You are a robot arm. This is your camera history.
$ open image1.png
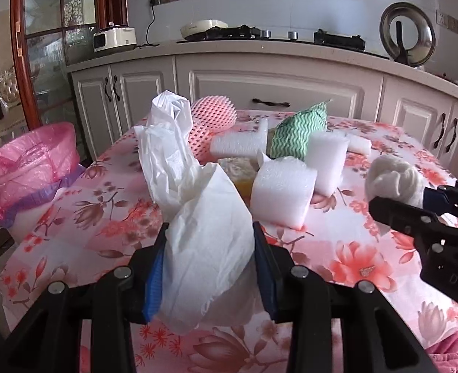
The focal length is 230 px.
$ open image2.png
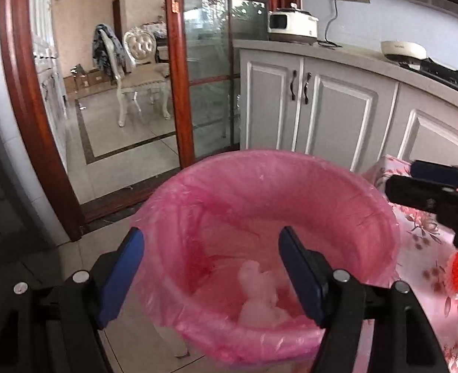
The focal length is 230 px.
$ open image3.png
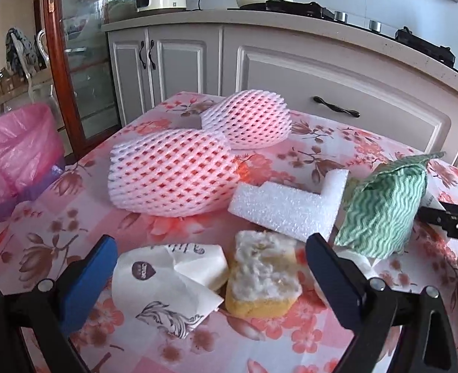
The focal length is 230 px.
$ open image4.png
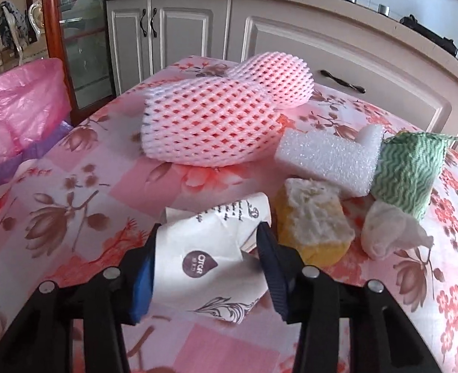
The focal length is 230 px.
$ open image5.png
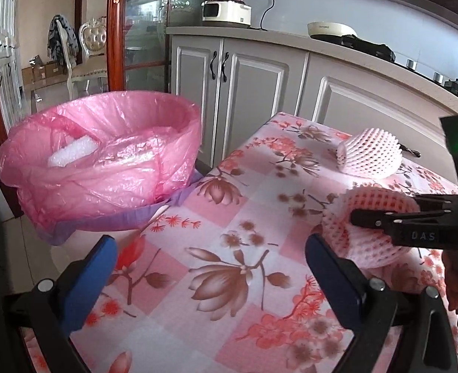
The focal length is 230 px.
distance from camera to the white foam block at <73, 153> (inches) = 6.6
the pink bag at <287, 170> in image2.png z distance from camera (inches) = 11.8
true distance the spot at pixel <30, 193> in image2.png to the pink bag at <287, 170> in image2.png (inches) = 39.8
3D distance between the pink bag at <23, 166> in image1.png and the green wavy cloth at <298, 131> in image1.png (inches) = 16.6
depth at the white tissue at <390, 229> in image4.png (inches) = 5.6
